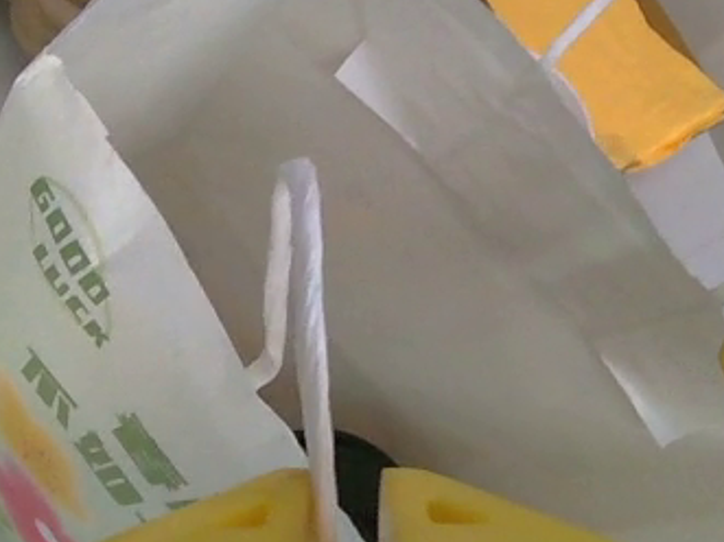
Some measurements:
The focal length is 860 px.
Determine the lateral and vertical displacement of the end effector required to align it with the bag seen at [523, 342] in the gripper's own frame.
5.9 cm right, 9.3 cm down.
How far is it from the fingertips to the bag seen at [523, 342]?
About 19.7 cm.
